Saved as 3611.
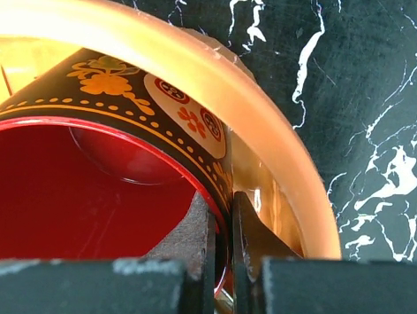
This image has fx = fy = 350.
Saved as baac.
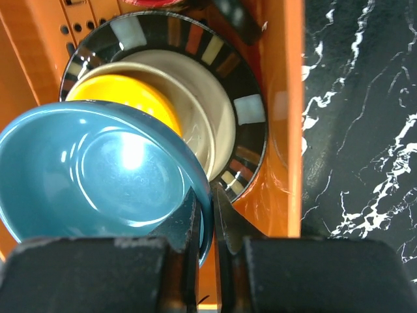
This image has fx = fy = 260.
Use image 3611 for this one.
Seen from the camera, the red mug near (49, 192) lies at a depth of 16.7cm.
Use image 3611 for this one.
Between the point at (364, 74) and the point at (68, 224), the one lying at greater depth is the point at (364, 74).
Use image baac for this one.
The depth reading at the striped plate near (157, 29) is 23.2cm.
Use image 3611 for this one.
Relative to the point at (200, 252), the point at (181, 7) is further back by 14.3cm.
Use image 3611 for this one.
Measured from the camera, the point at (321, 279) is 3.2cm away.
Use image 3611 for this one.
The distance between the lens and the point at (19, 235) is 15.0cm.
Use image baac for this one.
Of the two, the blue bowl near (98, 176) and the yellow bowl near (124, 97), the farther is the yellow bowl.
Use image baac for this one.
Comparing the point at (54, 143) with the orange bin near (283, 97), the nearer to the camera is the point at (54, 143).
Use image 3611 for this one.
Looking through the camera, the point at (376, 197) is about 25.9cm away.
